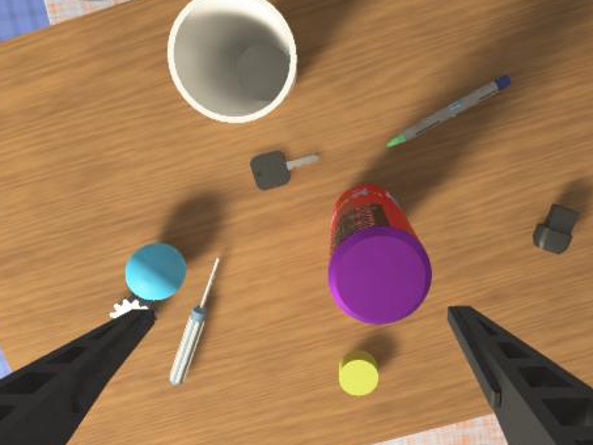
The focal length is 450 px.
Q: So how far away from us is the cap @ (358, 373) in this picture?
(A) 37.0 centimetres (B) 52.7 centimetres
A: A
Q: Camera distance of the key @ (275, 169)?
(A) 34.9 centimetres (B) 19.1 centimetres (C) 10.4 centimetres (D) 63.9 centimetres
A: A
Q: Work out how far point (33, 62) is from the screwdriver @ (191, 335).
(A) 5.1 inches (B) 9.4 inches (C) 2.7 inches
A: B
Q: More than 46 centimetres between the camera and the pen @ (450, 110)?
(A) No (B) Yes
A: A
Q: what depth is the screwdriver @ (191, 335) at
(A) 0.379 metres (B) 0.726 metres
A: A
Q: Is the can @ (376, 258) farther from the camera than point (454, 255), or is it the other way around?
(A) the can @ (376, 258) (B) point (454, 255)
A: B
